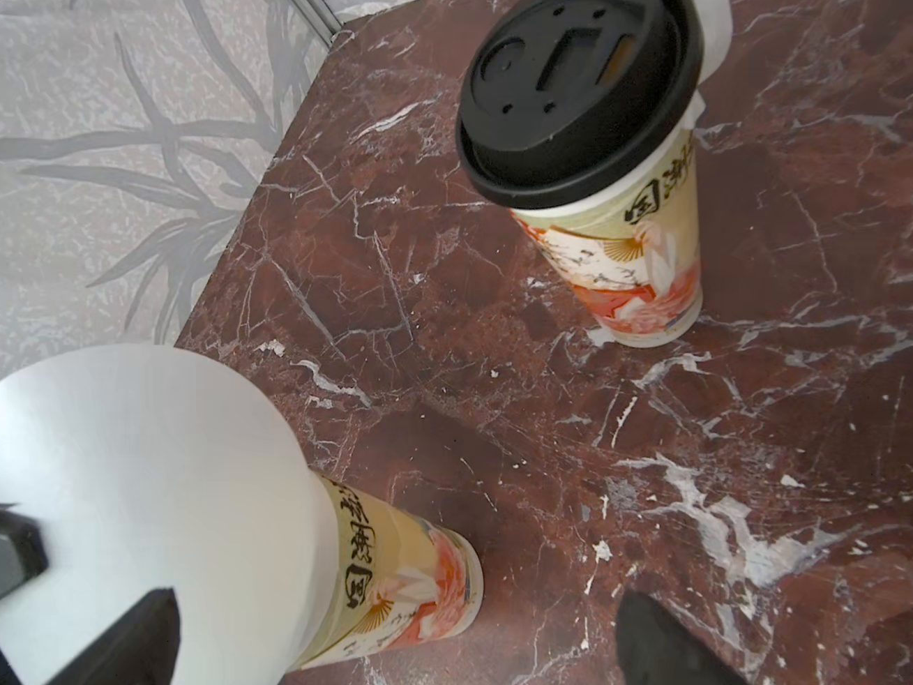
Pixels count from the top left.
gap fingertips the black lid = 0.16 m
